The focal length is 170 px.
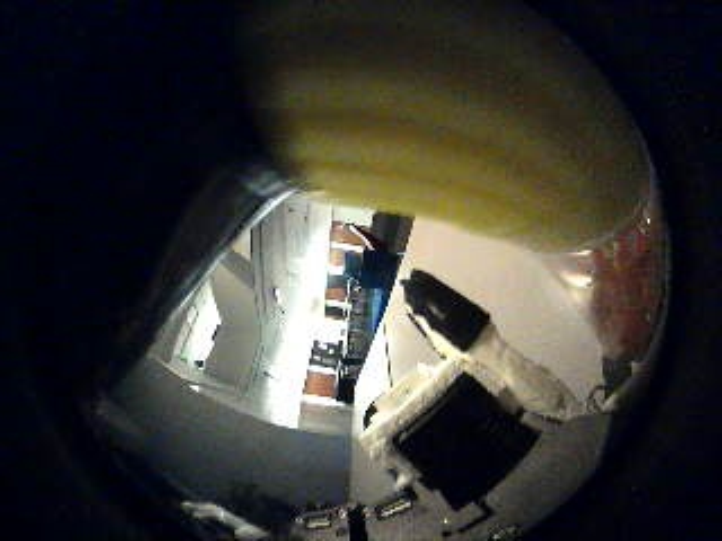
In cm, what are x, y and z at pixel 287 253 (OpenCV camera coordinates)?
(-223.5, -40.0, 520.2)

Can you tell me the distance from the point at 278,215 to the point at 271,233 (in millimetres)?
530

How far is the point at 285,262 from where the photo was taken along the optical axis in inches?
201.88

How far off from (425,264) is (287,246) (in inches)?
206.90

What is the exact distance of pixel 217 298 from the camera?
3626 mm

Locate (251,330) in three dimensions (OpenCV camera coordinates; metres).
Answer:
(-2.815, 1.703, 3.904)

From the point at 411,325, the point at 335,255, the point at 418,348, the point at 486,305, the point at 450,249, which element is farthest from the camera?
the point at 335,255

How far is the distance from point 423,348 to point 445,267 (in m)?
0.190

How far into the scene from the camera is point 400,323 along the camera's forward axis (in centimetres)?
53.9

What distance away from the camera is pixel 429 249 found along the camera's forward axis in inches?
16.51

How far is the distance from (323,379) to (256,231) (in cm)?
511.6

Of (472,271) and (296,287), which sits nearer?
(472,271)

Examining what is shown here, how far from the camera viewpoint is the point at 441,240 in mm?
363

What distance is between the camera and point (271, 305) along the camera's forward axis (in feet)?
15.067

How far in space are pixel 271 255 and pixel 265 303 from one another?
1.299m

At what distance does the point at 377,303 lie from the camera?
2.070 m

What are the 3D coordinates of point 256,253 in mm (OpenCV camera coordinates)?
(-2318, -286, 3535)

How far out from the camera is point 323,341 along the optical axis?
5760mm

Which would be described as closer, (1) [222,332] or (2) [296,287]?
(1) [222,332]

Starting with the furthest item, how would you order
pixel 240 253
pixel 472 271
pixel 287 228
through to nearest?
pixel 287 228 → pixel 240 253 → pixel 472 271

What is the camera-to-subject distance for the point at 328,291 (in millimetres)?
6095

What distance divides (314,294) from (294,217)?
285.0cm

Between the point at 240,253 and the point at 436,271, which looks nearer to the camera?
the point at 436,271
